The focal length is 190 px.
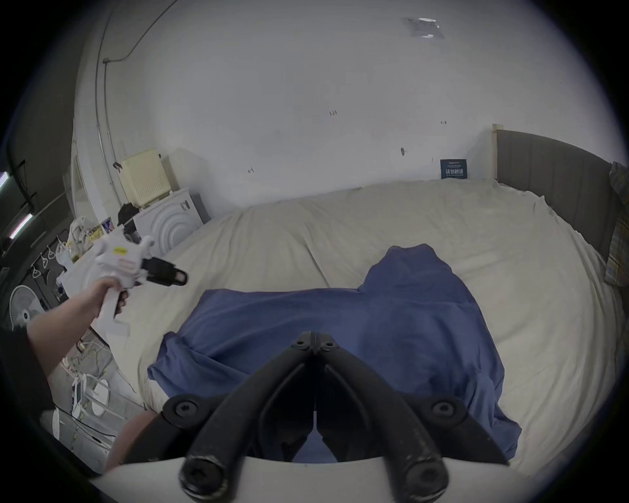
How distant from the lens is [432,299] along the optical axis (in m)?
0.254

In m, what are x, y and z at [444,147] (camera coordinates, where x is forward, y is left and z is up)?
(0.766, -0.723, 0.581)

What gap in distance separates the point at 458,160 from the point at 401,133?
14.79 inches

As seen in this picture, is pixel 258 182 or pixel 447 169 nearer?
pixel 447 169

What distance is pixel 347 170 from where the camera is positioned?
1015 millimetres

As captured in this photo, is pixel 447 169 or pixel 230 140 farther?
pixel 230 140

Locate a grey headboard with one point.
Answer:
(551,169)

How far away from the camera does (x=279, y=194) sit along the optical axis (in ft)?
4.008

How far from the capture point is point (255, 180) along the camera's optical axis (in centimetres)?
120.9

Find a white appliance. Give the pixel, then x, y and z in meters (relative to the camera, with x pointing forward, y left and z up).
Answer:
[171, 217], at (1.105, 1.065, 0.257)

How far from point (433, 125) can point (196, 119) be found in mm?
1620

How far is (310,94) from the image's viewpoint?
2.640ft

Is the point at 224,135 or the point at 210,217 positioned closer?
the point at 224,135

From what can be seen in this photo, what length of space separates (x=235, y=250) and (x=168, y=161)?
1530 millimetres

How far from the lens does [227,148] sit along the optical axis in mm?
1110

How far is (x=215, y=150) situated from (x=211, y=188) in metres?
0.331

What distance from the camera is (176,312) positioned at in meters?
0.434

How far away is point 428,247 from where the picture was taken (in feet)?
1.227

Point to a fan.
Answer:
[23,306]

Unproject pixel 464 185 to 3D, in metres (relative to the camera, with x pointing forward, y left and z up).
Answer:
(0.664, -0.714, 0.316)
